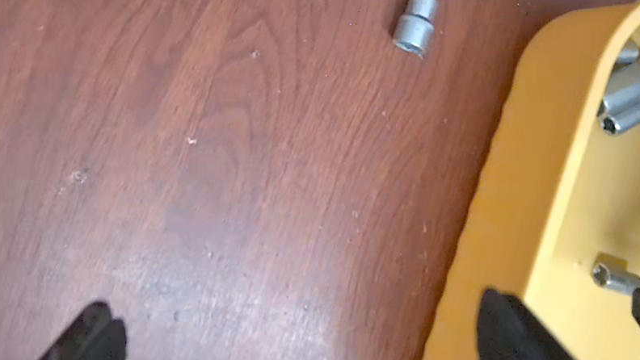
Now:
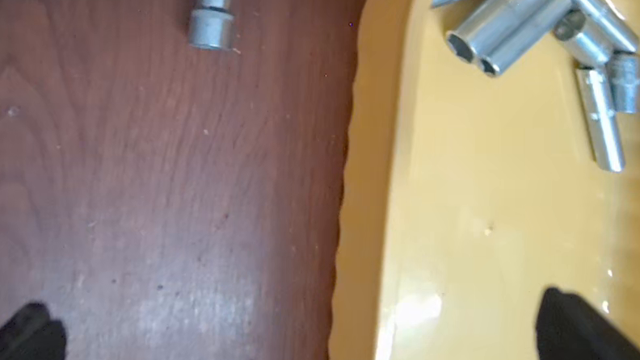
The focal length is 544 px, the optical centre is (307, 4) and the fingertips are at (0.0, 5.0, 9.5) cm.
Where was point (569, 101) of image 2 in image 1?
out of view
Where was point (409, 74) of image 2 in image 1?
[587, 115]
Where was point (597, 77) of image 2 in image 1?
out of view
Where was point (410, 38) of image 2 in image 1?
[594, 85]
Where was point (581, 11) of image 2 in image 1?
out of view
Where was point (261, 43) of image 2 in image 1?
[439, 56]
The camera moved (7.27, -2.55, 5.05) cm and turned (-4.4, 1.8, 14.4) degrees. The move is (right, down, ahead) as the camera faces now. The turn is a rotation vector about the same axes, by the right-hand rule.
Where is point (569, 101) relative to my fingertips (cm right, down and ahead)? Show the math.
In image 1: out of view, so can't triangulate
Depth ≈ 24.8 cm
Right of the camera ≈ 12.0 cm
Down from the camera ≈ 4.1 cm
From the fingertips = (right, down, depth) − fingertips = (12.0, 4.1, 24.8) − (0.0, 5.0, 9.5) = (12.0, -0.9, 15.3) cm
Would closing now pinch that exact spot? no
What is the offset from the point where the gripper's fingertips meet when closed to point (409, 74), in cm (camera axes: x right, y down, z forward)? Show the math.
In image 1: (587, 115)
Lens distortion: small
Corrected for the turn = (587, 115) rotated by (4.4, -1.8, -14.4) degrees = (577, 2)
Parallax in x = 577 − 409 = 168 px
Pixels from centre = 577 − 307 = 270 px
Depth = (focal length × move right − pixels from centre × move ahead) ÷ parallax = (544 × 7.27 − 270 × 5.05) ÷ 168 = (3954.88 − 1363.5) ÷ 168 = 2591.38 ÷ 168 = 15.4 cm
Right of the camera = (x − centre x) × depth ÷ focal length = (409 − 307) × 15.4 ÷ 544 = 2.9 cm
Down from the camera = (y − centre y) × depth ÷ focal length = (74 − 4) × 15.4 ÷ 544 = 2.0 cm
From the fingertips = (right, down, depth) − fingertips = (2.9, 2.0, 15.4) − (0.0, 5.0, 9.5) = (2.9, -3.0, 5.9) cm
Would closing now pinch that exact spot? no
